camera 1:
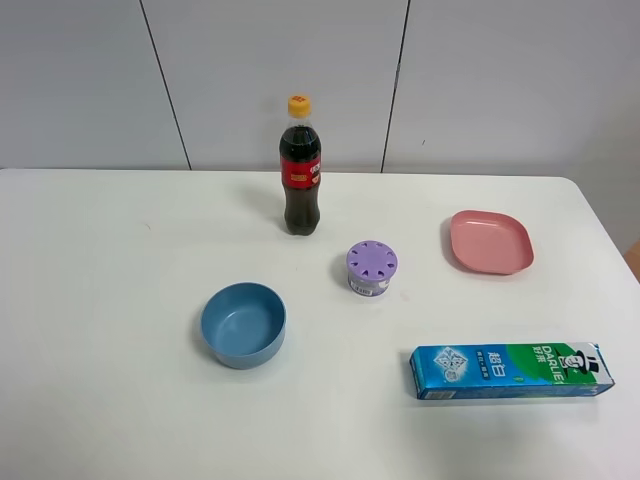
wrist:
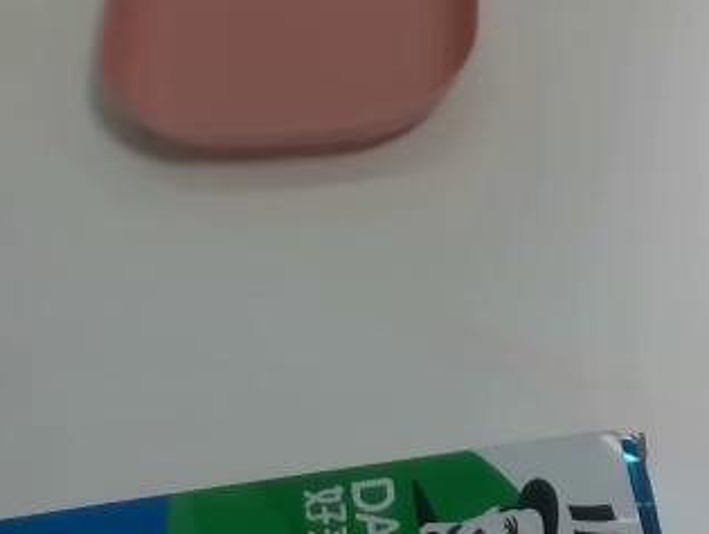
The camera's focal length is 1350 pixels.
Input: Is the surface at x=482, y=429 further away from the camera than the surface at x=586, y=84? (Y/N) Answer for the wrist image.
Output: N
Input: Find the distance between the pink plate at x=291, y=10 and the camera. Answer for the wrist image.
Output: 52.1 cm
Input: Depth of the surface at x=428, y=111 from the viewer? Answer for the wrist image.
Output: 48.2 cm
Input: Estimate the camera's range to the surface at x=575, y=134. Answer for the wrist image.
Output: 47.8 cm
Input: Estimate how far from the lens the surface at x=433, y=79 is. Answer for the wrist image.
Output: 49.2 cm
